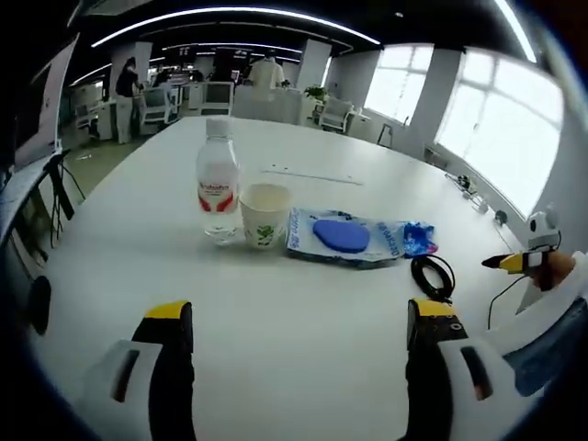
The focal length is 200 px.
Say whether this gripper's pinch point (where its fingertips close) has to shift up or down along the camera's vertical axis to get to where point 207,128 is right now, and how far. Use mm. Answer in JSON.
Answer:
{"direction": "up", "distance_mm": 147}

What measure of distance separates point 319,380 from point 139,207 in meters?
0.404

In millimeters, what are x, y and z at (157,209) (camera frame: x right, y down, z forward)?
(-265, -16, 288)

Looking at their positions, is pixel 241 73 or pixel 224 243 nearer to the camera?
pixel 224 243

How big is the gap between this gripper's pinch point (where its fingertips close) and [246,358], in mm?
118

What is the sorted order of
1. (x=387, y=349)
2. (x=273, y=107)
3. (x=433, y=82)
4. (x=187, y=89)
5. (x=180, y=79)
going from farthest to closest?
(x=187, y=89) > (x=180, y=79) > (x=433, y=82) > (x=273, y=107) > (x=387, y=349)

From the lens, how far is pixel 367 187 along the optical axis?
545 millimetres

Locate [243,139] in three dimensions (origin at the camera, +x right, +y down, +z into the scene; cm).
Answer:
(-20.5, -28.4, 63.9)

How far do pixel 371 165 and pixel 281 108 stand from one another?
2.409 ft

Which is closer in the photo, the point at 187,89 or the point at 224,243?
the point at 224,243

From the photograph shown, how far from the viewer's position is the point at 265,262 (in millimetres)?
267

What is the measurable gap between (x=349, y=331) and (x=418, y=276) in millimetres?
182

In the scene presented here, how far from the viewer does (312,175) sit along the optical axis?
0.517m

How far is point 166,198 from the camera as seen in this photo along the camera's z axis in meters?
0.314

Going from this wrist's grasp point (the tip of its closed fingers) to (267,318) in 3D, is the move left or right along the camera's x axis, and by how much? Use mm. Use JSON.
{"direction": "left", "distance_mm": 36}

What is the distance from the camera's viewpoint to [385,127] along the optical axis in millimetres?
2685

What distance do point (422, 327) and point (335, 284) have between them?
0.197 meters

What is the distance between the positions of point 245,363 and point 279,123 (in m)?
1.007

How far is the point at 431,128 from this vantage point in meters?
2.118

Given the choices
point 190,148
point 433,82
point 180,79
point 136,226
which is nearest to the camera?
point 136,226

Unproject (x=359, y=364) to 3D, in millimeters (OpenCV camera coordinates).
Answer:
(70, 174, 173)

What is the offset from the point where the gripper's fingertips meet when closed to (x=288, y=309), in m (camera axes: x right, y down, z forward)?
(-0.013, 0.062, 0.095)

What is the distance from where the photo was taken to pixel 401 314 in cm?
23.6

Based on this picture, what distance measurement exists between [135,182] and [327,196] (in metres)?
0.468

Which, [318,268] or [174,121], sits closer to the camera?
[318,268]

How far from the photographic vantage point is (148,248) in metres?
0.223

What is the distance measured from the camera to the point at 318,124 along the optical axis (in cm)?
306.9
